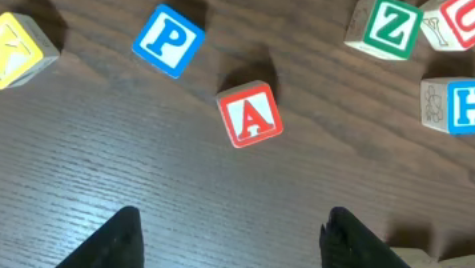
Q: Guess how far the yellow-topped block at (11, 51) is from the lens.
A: roughly 22.6 centimeters
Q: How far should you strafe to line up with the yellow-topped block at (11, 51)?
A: left by 11.4 centimeters
